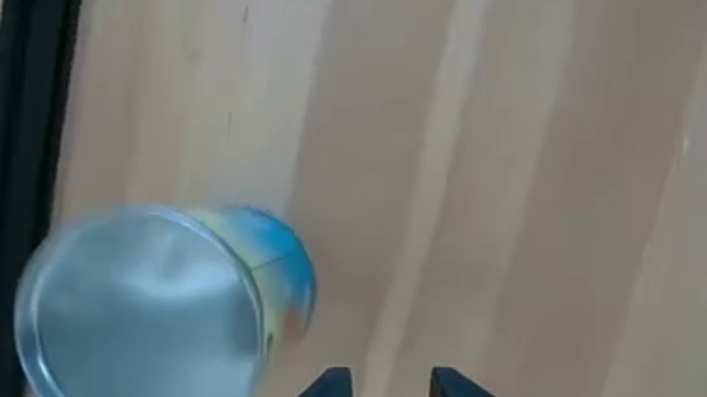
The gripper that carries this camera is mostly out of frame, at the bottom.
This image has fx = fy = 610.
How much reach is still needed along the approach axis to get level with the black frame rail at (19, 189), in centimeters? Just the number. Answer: 14.7
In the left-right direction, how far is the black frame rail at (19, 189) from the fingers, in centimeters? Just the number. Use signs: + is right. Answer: -13.8
